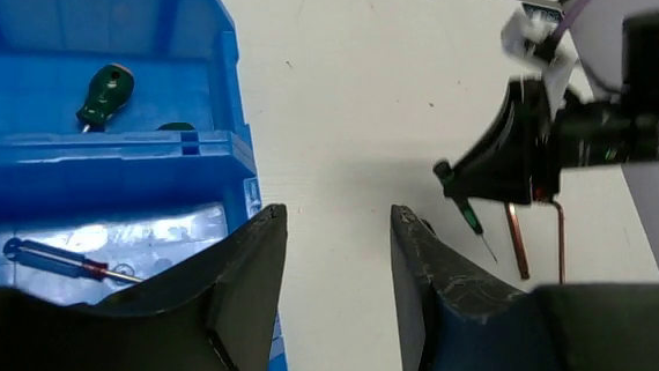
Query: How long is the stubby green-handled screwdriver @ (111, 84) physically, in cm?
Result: I make the stubby green-handled screwdriver @ (111, 84) about 6 centimetres.
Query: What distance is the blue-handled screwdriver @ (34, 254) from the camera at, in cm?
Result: Roughly 36 centimetres from the viewpoint.
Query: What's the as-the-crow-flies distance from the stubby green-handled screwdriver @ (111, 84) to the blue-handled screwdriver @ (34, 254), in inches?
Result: Just about 6 inches.
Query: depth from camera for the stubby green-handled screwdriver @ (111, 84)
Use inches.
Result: 16 inches, roughly.
